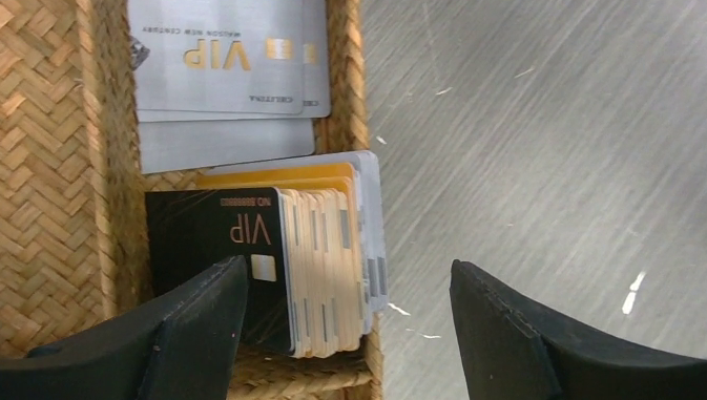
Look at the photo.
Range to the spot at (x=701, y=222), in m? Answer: approx. 0.276 meters
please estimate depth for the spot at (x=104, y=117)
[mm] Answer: approx. 139 millimeters
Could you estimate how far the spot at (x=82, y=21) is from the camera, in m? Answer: approx. 0.131 meters
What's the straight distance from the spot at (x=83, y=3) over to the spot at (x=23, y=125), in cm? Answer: approx. 8.0 centimeters
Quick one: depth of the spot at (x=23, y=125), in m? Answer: approx. 0.182 meters
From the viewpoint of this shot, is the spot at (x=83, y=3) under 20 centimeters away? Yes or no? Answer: yes
